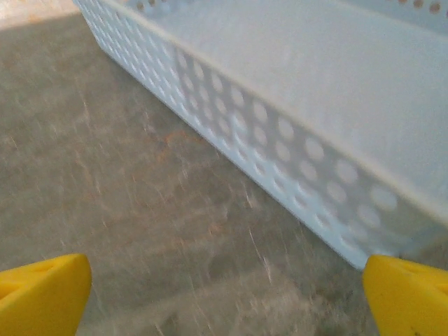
Determine the left-right offset of the perforated blue plastic basket at (294, 140) from the fingertips.
A: left: 1.1 inches
B: right: 1.1 inches
-> B
What is the up/down distance the TCP must travel in the tool frame to align with the perforated blue plastic basket at (294, 140)?
A: up: 1.3 inches
B: down: 1.3 inches
-> A
